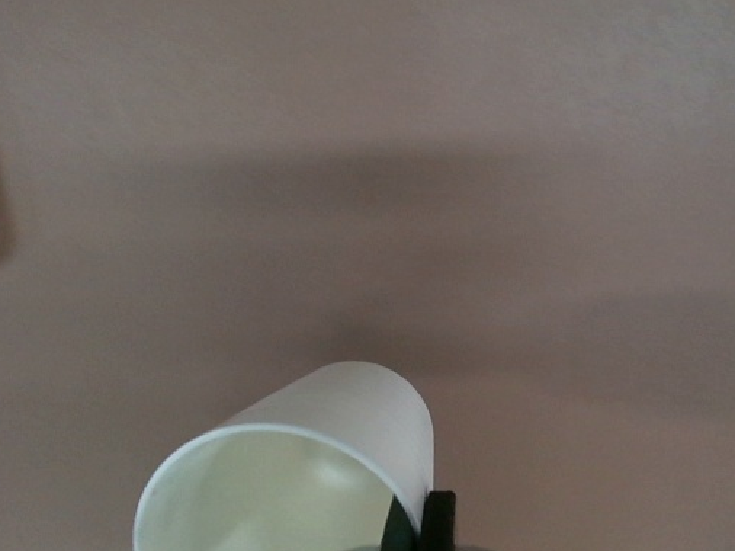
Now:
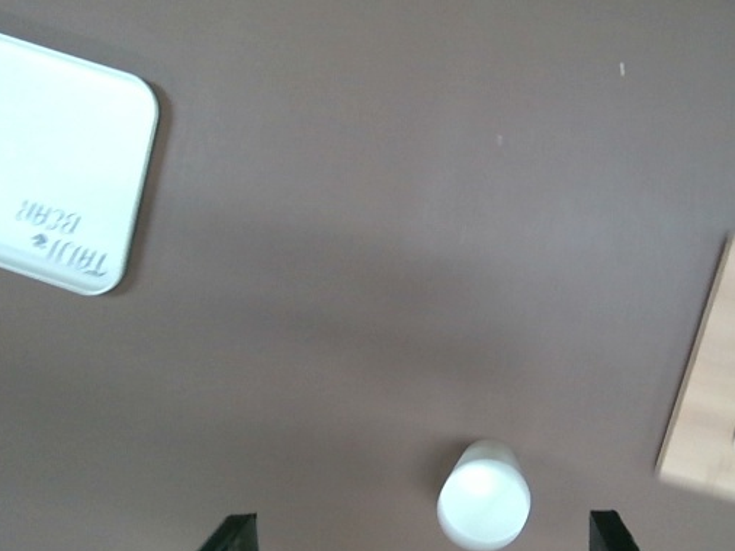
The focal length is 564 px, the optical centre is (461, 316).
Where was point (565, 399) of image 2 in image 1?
out of view
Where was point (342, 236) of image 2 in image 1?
[300, 39]
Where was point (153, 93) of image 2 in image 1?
out of view
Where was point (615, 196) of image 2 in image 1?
out of view
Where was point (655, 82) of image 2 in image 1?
out of view
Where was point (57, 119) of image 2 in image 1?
out of view
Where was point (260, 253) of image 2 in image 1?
[171, 120]
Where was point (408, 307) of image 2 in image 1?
[460, 142]
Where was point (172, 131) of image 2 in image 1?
out of view
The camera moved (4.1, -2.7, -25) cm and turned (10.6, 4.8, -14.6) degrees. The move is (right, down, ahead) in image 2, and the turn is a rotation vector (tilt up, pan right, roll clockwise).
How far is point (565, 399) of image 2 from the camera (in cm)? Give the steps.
In image 1: out of view, so can't triangulate
Estimated depth ≈ 54.7 cm
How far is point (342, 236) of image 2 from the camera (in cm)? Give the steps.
In image 1: (300, 39)
Lens distortion: small
Corrected for the turn = (300, 39) rotated by (-10.6, -4.8, 14.6) degrees = (321, 119)
Shift in y = 119 − 236 = -117 px
Pixels from centre = 119 − 316 = -197 px
Depth = (focal length × move down − pixels from centre × move ahead) ÷ shift = (564 × (-2.7) − (-197) × (-25)) ÷ (-117) = (-1522.8 − 4925) ÷ (-117) = -6447.8 ÷ (-117) = 55.1 cm
